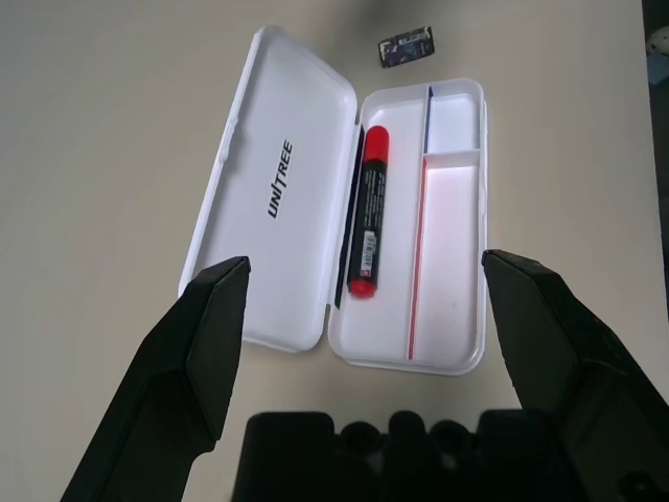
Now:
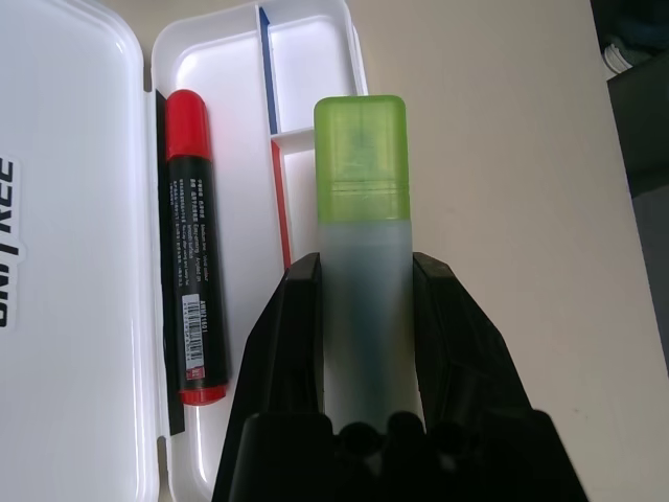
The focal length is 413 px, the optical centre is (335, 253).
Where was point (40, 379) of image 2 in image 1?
[285, 247]
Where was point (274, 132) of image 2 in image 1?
[425, 153]
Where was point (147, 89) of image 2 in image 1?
[356, 123]
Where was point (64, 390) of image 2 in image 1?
[292, 258]
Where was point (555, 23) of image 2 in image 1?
[620, 110]
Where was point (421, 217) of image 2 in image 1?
[510, 212]
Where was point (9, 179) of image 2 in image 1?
[289, 152]
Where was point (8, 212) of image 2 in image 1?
[286, 167]
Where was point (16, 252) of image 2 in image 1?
[285, 186]
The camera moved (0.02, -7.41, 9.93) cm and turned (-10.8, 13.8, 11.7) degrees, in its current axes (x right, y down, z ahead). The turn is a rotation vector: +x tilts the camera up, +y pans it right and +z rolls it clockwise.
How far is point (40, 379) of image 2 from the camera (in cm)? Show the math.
Match in image 1: (285, 247)
Lens distortion: small
Corrected for the turn = (285, 247) rotated by (10.8, -13.8, -11.7) degrees = (169, 187)
Parallax in y = 187 − 379 = -192 px
Pixels from centre = 187 − 253 = -66 px
Depth = (focal length × move down − pixels from centre × move ahead) ÷ parallax = (413 × (-7.41) − (-66) × 9.93) ÷ (-192) = (-3060.33 − (-655.38)) ÷ (-192) = -2404.95 ÷ (-192) = 12.5 cm
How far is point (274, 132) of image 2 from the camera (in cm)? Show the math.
Match in image 1: (425, 153)
Lens distortion: small
Corrected for the turn = (425, 153) rotated by (10.8, -13.8, -11.7) degrees = (296, 61)
Parallax in y = 61 − 132 = -71 px
Pixels from centre = 61 − 253 = -192 px
Depth = (focal length × move down − pixels from centre × move ahead) ÷ parallax = (413 × (-7.41) − (-192) × 9.93) ÷ (-71) = (-3060.33 − (-1906.56)) ÷ (-71) = -1153.77 ÷ (-71) = 16.3 cm
